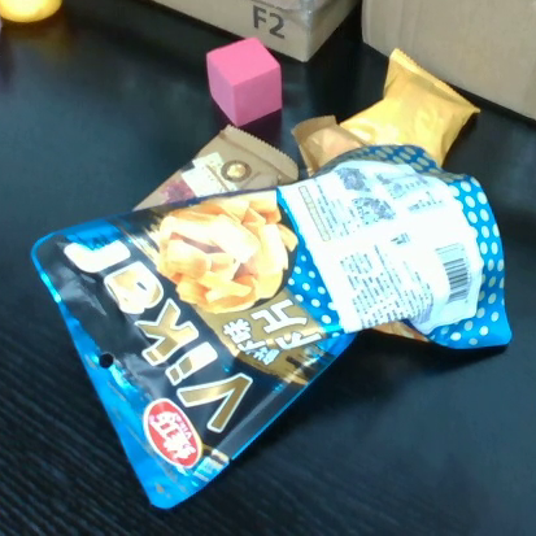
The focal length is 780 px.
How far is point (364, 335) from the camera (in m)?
0.44
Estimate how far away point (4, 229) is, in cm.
47.1
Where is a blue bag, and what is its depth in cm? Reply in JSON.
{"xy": [290, 301], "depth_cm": 39.3}
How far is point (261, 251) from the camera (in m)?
0.40
